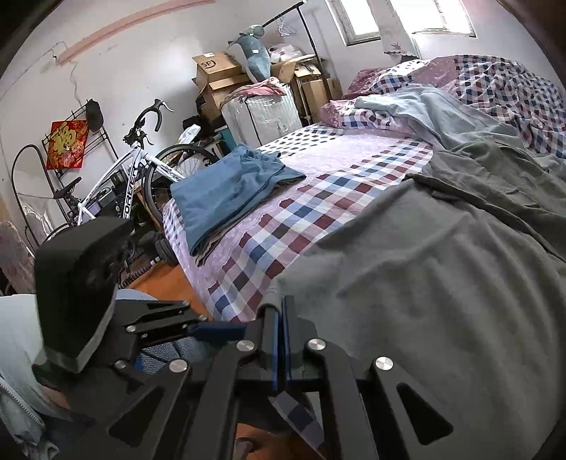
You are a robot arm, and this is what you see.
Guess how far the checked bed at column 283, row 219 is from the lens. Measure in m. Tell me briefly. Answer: The distance between the lens and the checked bed at column 283, row 219 is 0.341 meters.
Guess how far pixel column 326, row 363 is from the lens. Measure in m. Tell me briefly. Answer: The distance between the lens and pixel column 326, row 363 is 0.070 meters.
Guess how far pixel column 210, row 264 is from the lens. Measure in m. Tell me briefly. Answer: The distance between the lens and pixel column 210, row 264 is 0.382 meters.
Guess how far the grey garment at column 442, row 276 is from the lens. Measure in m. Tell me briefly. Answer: The distance between the lens and the grey garment at column 442, row 276 is 0.165 meters.
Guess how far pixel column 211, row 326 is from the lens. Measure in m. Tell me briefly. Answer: The distance between the lens and pixel column 211, row 326 is 0.158 meters.
